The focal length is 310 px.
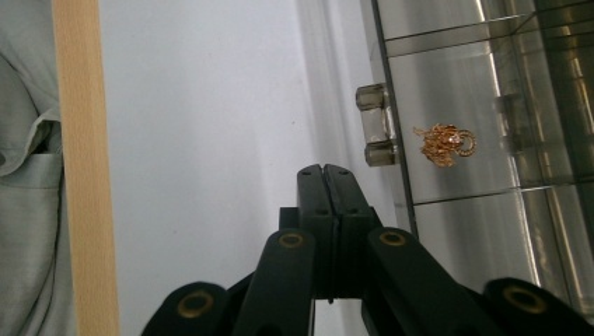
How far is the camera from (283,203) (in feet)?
0.562

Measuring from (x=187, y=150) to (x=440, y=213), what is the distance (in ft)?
0.485

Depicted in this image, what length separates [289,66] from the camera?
0.179m

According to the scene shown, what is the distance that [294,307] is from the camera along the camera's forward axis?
0.172 feet

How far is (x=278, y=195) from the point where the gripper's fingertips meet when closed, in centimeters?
6.3

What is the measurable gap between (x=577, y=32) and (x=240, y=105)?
7.78 inches

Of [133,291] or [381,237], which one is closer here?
[381,237]

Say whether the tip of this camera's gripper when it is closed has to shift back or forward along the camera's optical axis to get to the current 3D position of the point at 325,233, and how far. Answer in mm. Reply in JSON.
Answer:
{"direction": "back", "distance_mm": 35}

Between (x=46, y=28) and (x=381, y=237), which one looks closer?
(x=381, y=237)

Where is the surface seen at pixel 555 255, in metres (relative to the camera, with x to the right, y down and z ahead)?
(0.134, 0.045, 0.156)

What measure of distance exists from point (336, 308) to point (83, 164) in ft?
0.606

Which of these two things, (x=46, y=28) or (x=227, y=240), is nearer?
(x=227, y=240)

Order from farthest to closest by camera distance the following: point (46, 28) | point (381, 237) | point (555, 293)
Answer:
point (46, 28)
point (555, 293)
point (381, 237)

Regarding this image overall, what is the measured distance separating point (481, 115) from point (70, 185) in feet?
0.852

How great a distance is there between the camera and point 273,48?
0.181 meters

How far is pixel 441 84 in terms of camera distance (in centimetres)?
17.5

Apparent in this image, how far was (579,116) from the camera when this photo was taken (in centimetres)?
16.9

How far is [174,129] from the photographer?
7.02 inches

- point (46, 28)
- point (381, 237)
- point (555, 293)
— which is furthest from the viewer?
point (46, 28)

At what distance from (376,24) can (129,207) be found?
180 mm

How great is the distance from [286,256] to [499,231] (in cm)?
15.2

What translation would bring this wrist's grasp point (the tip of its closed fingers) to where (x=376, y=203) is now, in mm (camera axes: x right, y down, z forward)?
(36, 11, 57)

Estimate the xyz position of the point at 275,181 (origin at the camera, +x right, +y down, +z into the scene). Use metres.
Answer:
(-0.012, 0.007, 0.173)

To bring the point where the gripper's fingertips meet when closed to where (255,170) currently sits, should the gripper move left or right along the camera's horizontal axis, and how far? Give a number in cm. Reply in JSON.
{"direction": "left", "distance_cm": 3.2}

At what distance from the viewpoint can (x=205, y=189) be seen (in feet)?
0.571

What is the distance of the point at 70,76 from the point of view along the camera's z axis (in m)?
0.207

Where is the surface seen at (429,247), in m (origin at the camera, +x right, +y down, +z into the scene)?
(0.073, 0.043, 0.166)
